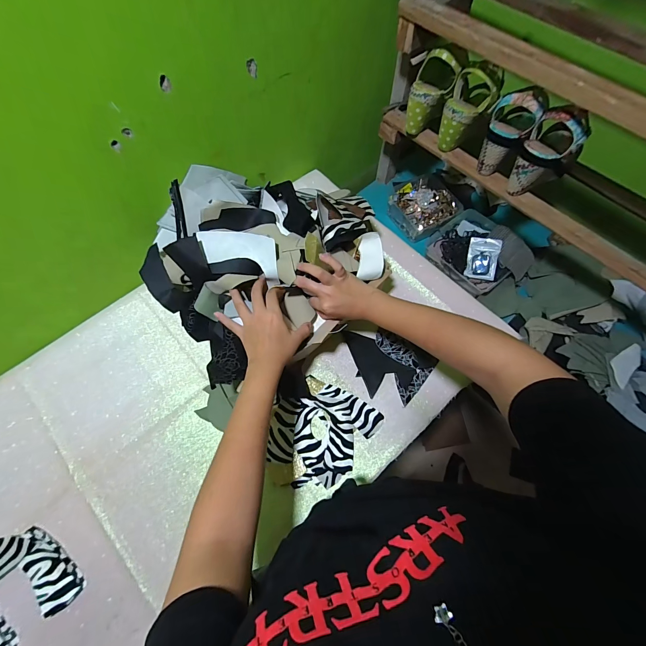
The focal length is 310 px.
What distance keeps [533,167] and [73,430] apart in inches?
36.88

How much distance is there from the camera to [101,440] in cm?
54.4

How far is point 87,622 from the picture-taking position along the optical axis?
0.45 m

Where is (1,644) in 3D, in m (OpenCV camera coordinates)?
(-0.449, 0.448, 0.431)

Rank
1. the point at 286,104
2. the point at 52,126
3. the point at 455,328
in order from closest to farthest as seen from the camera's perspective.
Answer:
the point at 455,328 < the point at 52,126 < the point at 286,104

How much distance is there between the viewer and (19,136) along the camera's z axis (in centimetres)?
39.3

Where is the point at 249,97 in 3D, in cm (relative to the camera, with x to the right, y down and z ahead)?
(-12.7, -39.2, 53.8)

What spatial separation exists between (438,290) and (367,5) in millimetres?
547

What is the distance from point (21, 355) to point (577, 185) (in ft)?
4.26

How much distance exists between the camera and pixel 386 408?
0.57m

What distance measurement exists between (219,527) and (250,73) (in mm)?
645

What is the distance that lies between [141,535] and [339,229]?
57.9 centimetres

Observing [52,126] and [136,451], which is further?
[136,451]

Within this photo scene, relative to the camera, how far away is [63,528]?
0.49 meters

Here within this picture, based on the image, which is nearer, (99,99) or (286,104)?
(99,99)

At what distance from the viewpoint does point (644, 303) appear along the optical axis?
73.4 centimetres

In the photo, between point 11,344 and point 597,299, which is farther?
point 597,299

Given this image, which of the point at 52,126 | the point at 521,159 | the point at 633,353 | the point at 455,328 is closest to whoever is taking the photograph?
the point at 455,328

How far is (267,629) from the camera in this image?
179 mm

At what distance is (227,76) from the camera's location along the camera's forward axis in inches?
19.19

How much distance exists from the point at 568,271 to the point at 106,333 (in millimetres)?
1074

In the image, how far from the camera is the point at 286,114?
0.62 metres

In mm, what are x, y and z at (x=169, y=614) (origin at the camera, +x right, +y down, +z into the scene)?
(-114, 216, 229)
